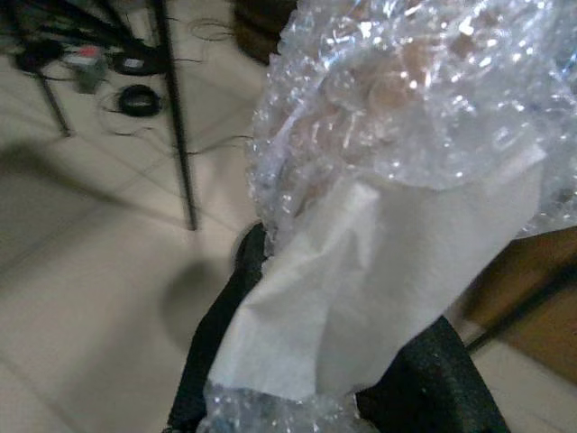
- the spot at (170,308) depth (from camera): 84.2 cm
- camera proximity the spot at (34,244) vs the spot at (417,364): the spot at (417,364)
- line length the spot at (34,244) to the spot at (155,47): 62.1 cm
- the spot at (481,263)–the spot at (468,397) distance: 2.3 cm
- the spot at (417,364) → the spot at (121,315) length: 88.9 cm
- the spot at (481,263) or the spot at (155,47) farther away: the spot at (155,47)
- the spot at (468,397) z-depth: 5.6 cm
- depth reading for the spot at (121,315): 82.5 cm
